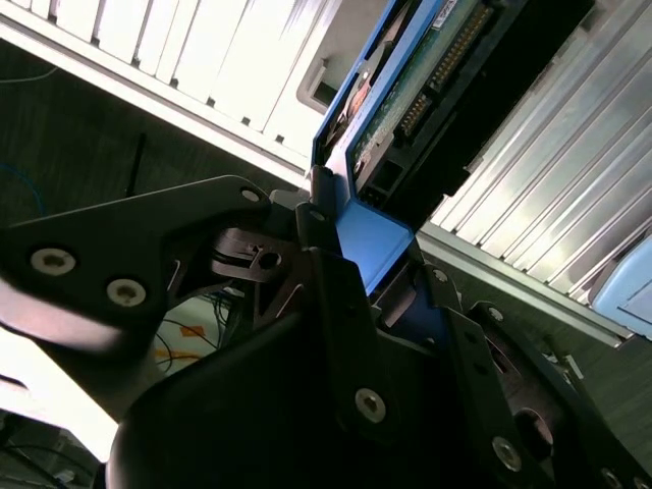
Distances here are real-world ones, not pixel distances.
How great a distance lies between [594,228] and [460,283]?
1091 mm

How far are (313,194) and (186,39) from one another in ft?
1.084

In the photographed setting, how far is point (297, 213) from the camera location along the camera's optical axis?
0.383 ft

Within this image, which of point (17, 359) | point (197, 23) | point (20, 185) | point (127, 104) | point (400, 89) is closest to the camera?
point (17, 359)

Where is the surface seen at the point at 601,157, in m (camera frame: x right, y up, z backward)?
(0.308, 0.095, -0.445)

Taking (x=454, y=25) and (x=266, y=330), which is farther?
(x=454, y=25)

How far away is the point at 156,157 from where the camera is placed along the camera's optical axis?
1296 millimetres

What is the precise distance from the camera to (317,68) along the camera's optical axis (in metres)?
0.385

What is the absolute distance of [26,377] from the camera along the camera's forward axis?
70mm

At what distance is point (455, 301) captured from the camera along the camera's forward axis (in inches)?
4.70

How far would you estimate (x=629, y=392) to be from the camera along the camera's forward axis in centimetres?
191.9

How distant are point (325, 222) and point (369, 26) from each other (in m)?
0.321

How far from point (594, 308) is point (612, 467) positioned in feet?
1.676

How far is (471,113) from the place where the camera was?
11.4 centimetres

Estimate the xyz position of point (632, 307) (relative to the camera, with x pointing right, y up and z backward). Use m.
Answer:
(0.392, -0.083, -0.510)

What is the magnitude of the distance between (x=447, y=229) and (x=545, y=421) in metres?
0.410

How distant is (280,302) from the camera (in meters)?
0.103

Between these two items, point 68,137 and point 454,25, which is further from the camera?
point 68,137

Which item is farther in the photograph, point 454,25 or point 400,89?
point 400,89

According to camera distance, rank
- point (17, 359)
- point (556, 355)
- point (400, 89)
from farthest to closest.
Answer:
point (556, 355) → point (400, 89) → point (17, 359)

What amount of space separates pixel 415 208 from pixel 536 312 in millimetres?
1729

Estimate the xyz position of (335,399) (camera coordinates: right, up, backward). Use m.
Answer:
(0.002, -0.026, -0.066)

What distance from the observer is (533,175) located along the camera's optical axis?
45.7cm
